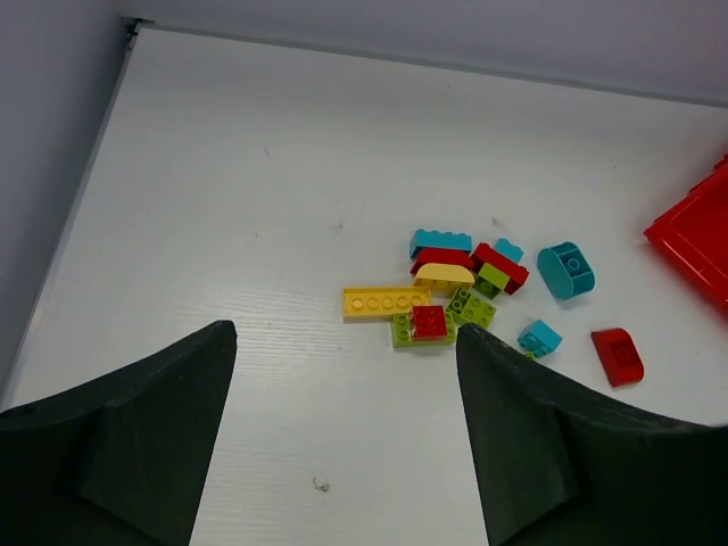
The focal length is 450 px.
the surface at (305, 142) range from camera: 0.553 m.
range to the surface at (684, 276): 0.541 m.
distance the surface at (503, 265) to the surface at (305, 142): 0.281 m.
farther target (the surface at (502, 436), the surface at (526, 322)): The surface at (526, 322).
